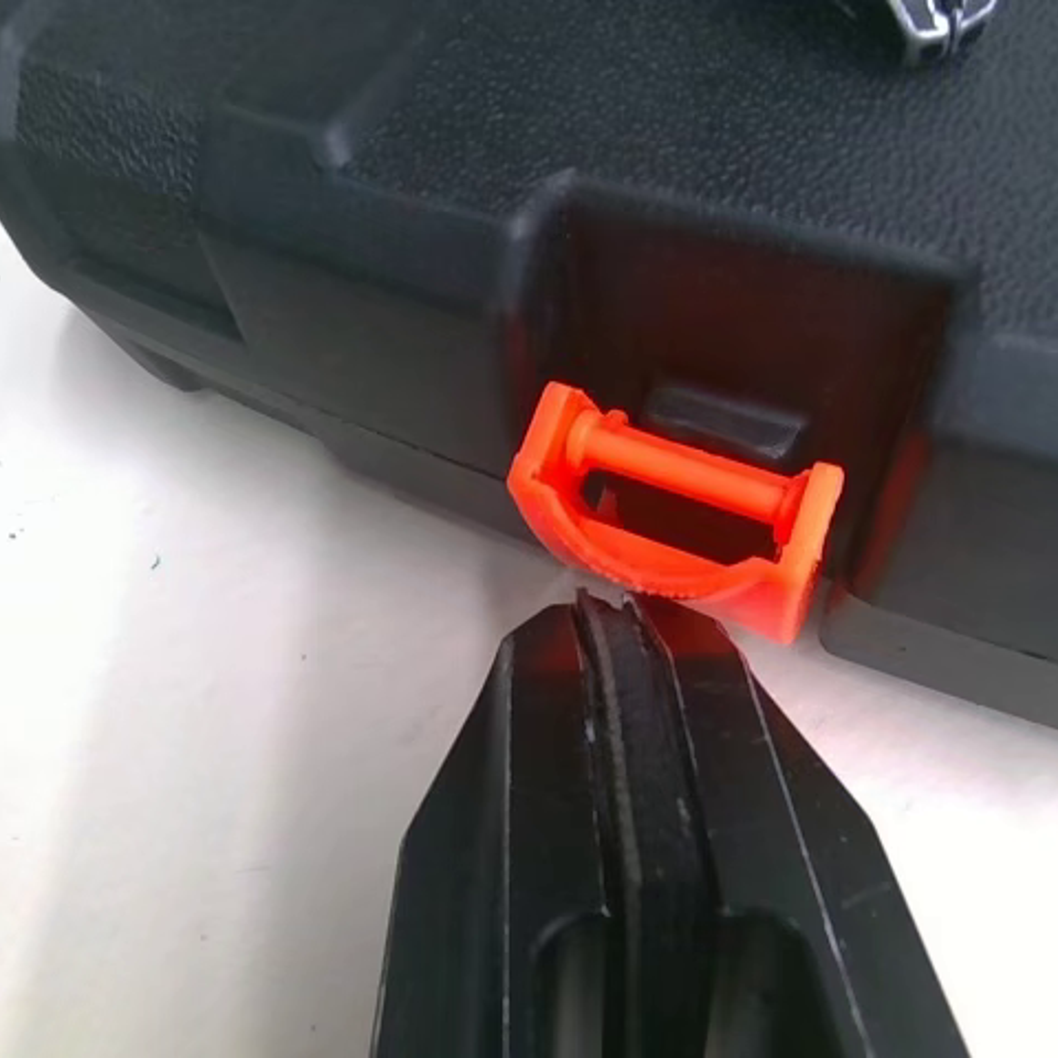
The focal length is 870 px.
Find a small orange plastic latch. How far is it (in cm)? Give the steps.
Position in the image: (576, 439)
Opposite edges: (514, 465), (820, 557)
Apparent size = sqrt((820 - 514)^2 + (557 - 465)^2) = 320 px
Physical size: about 2.8 cm
Distance = focal length * physical size / apparent size = 870 * 2.8 / 320 = 7.6 cm
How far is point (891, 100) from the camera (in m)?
0.072
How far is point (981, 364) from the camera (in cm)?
6.2
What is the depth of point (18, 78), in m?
0.102
